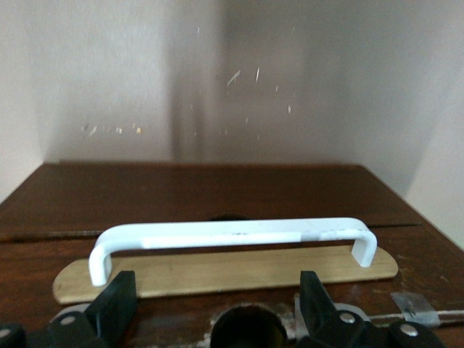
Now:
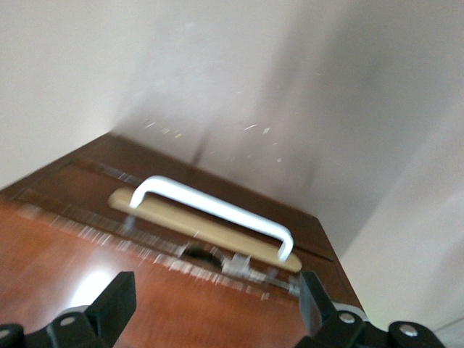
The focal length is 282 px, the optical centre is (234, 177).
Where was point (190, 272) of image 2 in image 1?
out of view
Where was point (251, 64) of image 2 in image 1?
out of view
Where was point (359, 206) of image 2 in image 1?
[411, 131]
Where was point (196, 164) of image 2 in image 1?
[178, 158]
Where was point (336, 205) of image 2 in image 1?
[382, 140]
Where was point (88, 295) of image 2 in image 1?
out of view
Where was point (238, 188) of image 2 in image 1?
[248, 168]
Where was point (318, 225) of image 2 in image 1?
[369, 176]
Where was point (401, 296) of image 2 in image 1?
out of view
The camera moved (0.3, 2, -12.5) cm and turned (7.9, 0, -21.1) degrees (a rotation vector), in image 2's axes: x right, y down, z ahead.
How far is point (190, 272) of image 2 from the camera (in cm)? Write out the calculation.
In image 1: out of view, so can't triangulate
Depth by eye ≈ 23.2 cm
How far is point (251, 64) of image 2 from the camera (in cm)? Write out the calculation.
In image 1: out of view, so can't triangulate
Depth by eye ≈ 36.7 cm
